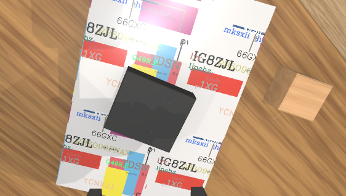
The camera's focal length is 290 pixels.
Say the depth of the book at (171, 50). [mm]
280 mm
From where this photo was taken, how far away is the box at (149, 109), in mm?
274 mm
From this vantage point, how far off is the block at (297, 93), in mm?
279 mm
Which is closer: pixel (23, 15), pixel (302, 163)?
pixel (23, 15)
